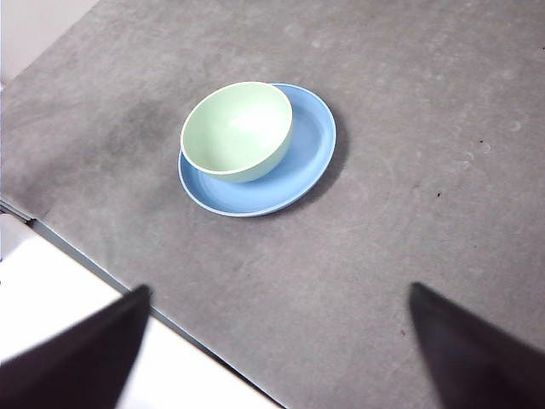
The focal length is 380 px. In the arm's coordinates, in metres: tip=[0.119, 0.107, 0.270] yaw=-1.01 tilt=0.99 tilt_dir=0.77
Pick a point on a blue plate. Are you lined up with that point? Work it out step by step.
Blue plate: pixel (261, 196)
Where the gripper would land if lowered vertically: (365, 398)
Offset right in the image: about -0.092 m
Offset up in the image: about 0.208 m
Image right, in the arm's axes = (cos(yaw), sin(yaw)) = (cos(-1.01), sin(-1.01)) = (0.532, -0.847)
Image up, in the arm's axes = (-sin(yaw), cos(yaw)) = (0.847, 0.532)
Move = offset right * image right + offset up * image up = -0.092 * (0.532, -0.847) + 0.208 * (0.847, 0.532) = (0.127, 0.189) m
Goal = tip + move = (0.119, 0.107) + (0.127, 0.189) = (0.246, 0.296) m
Length of the move = sqrt(0.127^2 + 0.189^2) = 0.228 m
Lined up (within 0.02 m)? 0.228 >= 0.02, so no
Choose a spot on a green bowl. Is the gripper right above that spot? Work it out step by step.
Green bowl: pixel (235, 138)
Where the gripper would land if lowered vertically: (365, 398)
Offset right in the image: about -0.125 m
Offset up in the image: about 0.295 m
Image right, in the arm's axes = (cos(yaw), sin(yaw)) = (cos(-1.01), sin(-1.01)) = (0.532, -0.847)
Image up, in the arm's axes = (-sin(yaw), cos(yaw)) = (0.847, 0.532)
Move = offset right * image right + offset up * image up = -0.125 * (0.532, -0.847) + 0.295 * (0.847, 0.532) = (0.183, 0.263) m
Goal = tip + move = (0.119, 0.107) + (0.183, 0.263) = (0.302, 0.370) m
Length of the move = sqrt(0.183^2 + 0.263^2) = 0.320 m
Lined up (within 0.02 m)? 0.320 >= 0.02, so no
